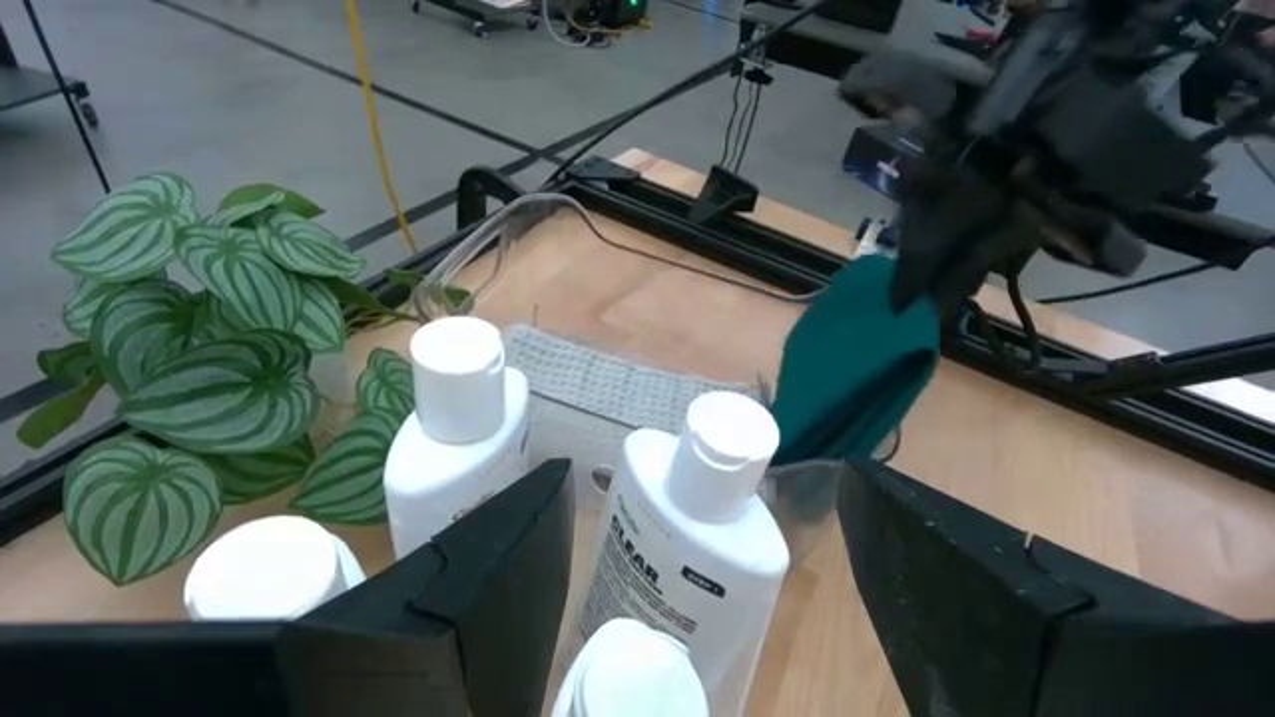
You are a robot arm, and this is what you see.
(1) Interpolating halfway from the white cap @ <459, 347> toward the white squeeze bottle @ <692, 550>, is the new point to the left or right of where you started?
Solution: right
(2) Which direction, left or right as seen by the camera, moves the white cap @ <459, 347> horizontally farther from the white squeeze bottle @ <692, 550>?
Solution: left
